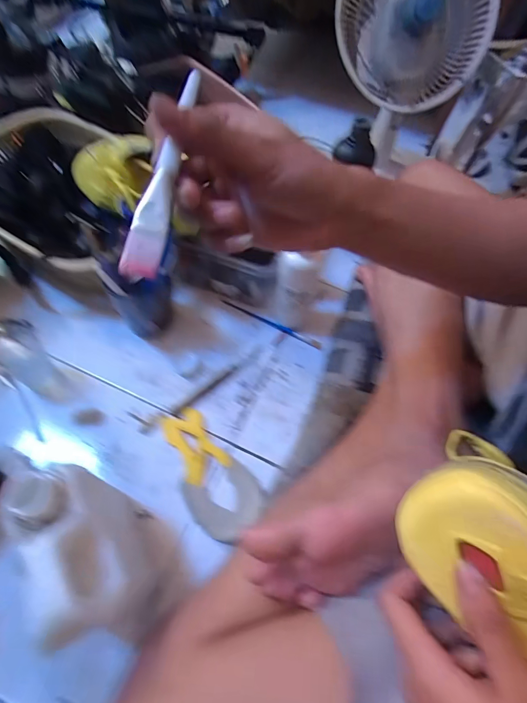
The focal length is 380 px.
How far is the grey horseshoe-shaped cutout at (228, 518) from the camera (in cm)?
43.5
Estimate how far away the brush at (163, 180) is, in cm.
19.7
